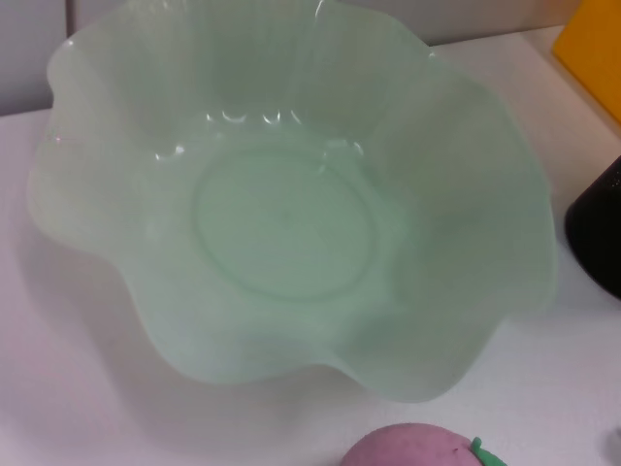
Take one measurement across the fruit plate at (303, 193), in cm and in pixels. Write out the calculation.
Physical span ~ 20.7 cm
Opposite edges: (32, 168), (551, 218)
Span in the image = sqrt((551 - 32)**2 + (218 - 168)**2) = 521 px
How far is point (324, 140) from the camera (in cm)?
33.0
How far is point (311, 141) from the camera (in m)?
0.327
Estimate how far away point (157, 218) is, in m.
0.270
